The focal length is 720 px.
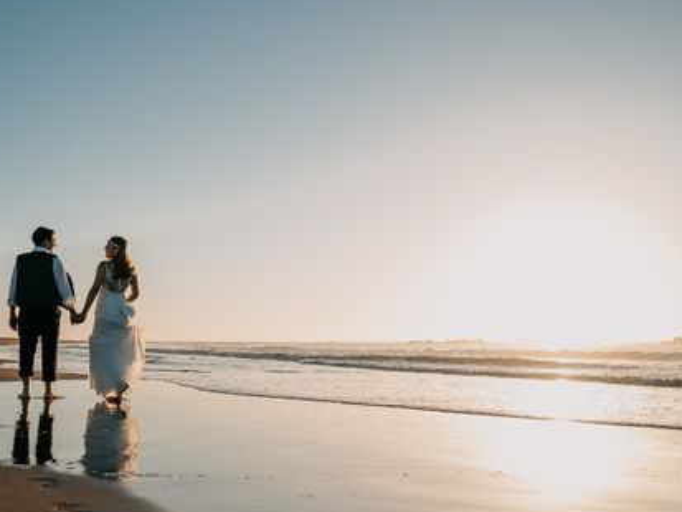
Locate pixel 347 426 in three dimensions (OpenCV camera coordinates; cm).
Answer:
(8, 206, 857)

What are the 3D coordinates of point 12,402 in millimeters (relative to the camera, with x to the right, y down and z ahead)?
(-4641, 2073, 9969)

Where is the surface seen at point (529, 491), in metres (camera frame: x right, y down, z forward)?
(1.31, 1.65, 5.02)

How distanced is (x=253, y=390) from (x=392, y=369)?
11844 millimetres

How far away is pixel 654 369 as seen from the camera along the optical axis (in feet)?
87.5

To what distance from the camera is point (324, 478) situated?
5.26 metres

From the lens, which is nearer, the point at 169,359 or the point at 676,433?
the point at 676,433

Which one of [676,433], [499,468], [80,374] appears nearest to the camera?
[499,468]

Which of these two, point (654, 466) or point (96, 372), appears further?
point (96, 372)

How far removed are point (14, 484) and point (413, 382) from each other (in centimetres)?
1428

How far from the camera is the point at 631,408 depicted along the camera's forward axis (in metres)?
12.2

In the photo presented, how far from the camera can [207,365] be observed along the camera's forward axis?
2620cm

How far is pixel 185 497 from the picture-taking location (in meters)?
4.47

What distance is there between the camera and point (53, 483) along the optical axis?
464 cm

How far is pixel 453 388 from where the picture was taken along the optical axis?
16.3 metres

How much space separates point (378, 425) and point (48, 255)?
5.31 meters

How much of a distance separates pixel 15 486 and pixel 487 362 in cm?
3002

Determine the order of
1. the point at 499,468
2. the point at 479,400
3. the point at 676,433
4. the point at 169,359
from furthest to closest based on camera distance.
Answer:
the point at 169,359
the point at 479,400
the point at 676,433
the point at 499,468

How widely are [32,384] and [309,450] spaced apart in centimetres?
924

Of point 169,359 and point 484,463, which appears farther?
point 169,359

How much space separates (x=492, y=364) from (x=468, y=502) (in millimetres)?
28111

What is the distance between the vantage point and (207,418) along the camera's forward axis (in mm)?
8888

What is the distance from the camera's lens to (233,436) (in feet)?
23.8
